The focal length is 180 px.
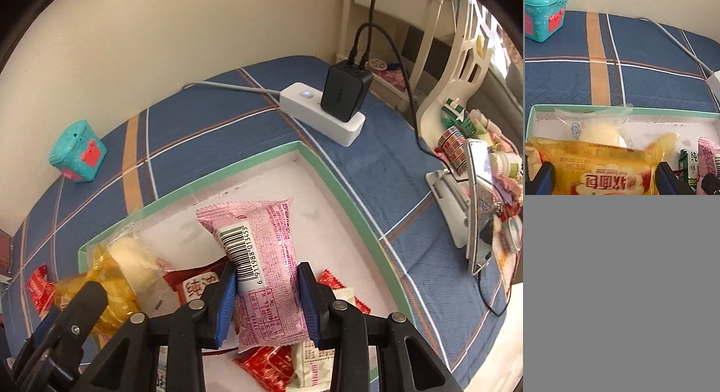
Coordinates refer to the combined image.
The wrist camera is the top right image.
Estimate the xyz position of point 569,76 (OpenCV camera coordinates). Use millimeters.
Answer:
(-72, -30, 243)

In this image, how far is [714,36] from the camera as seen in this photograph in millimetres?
478

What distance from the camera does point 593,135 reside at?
169 mm

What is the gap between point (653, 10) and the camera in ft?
1.273

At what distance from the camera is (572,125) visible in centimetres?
18.5

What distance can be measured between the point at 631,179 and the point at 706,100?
0.271 metres

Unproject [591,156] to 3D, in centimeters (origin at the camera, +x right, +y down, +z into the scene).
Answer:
(-1.8, 3.5, 10.2)

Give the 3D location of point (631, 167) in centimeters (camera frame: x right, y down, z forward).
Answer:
(0.6, 4.1, 10.3)

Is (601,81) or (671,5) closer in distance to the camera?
(601,81)

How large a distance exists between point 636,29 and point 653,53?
0.237 feet

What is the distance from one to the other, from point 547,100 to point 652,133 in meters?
0.144

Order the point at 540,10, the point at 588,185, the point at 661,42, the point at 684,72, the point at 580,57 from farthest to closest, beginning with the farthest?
the point at 661,42
the point at 684,72
the point at 580,57
the point at 540,10
the point at 588,185

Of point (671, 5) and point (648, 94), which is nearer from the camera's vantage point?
point (648, 94)

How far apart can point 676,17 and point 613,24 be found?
17.2cm

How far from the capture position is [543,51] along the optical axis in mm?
257

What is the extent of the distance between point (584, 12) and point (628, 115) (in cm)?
26.3

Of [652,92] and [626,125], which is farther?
[652,92]

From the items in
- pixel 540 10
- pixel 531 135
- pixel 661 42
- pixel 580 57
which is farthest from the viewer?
pixel 661 42

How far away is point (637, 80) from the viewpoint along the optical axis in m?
0.279

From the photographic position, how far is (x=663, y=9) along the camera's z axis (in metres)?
0.389

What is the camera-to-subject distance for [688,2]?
37.9cm

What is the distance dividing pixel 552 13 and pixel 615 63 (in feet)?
0.416

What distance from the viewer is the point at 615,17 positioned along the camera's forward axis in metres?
0.371
